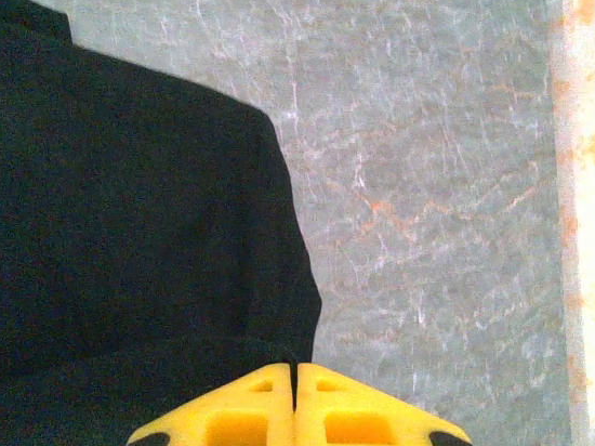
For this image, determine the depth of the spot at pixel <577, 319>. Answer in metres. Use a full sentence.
The distance from the camera to the spot at pixel <577, 319> is 0.378 metres.
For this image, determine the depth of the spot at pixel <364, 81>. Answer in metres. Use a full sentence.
The distance from the camera to the spot at pixel <364, 81> is 0.291 metres.
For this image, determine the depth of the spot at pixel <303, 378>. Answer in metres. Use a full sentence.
The distance from the camera to the spot at pixel <303, 378> is 0.082 metres.
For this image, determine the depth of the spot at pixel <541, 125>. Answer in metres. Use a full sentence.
The distance from the camera to the spot at pixel <541, 125> is 0.384 metres.
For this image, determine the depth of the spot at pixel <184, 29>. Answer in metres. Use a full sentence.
The distance from the camera to the spot at pixel <184, 29> is 0.235 metres.
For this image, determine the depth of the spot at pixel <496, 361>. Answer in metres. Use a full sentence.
The distance from the camera to the spot at pixel <496, 361> is 0.318 metres.
